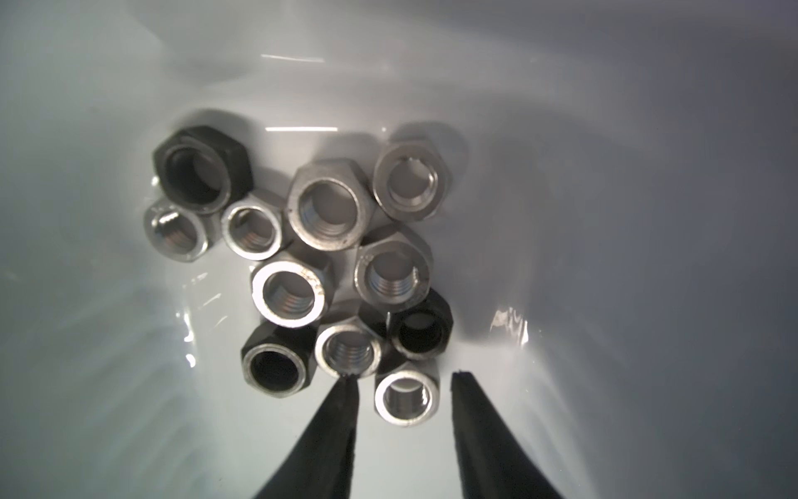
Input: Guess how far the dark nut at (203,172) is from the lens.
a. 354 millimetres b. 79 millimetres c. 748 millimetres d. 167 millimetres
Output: b
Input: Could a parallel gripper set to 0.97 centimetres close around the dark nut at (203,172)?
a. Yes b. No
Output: b
